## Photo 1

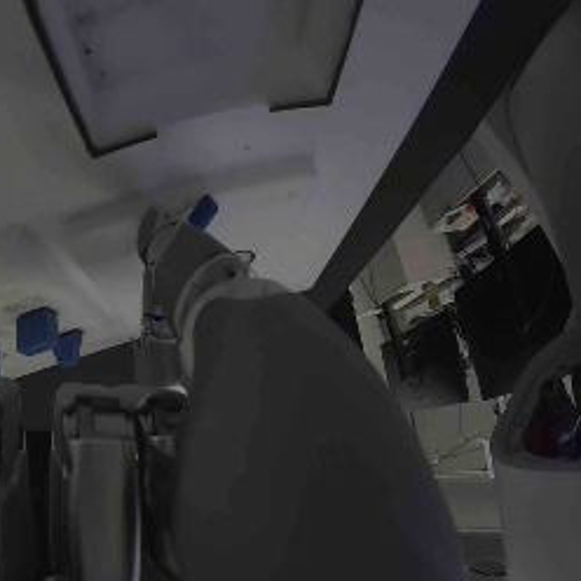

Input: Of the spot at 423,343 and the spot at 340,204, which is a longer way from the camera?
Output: The spot at 423,343
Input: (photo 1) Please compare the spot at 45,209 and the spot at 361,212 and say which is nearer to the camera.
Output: The spot at 45,209
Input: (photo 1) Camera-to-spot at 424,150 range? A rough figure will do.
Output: Roughly 17 centimetres
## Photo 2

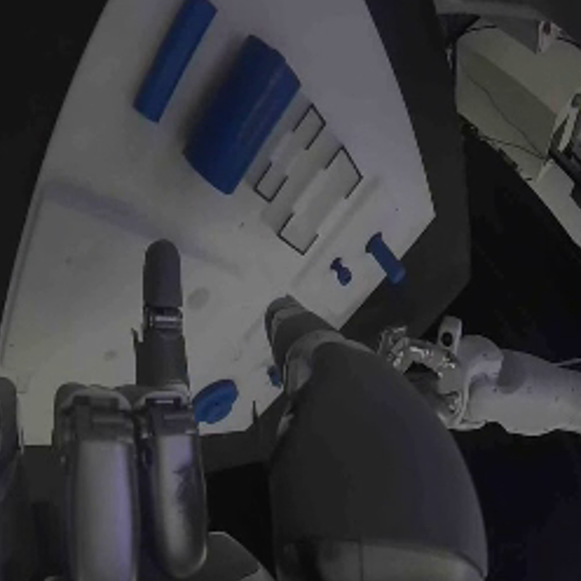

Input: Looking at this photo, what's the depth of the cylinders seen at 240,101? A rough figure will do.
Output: Roughly 14 centimetres
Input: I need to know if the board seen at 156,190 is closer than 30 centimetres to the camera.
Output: Yes
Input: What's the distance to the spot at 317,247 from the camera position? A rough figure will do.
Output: Roughly 29 centimetres
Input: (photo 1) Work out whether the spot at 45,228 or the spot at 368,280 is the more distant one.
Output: The spot at 368,280
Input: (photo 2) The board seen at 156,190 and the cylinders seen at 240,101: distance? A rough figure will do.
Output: Roughly 6 centimetres
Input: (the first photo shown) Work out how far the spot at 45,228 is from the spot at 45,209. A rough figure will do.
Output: Roughly 1 centimetre
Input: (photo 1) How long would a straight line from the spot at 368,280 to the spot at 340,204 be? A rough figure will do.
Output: Roughly 157 centimetres
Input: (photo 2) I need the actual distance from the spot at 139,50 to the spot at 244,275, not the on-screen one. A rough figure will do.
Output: Roughly 16 centimetres
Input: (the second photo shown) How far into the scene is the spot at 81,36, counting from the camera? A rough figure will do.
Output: Roughly 10 centimetres
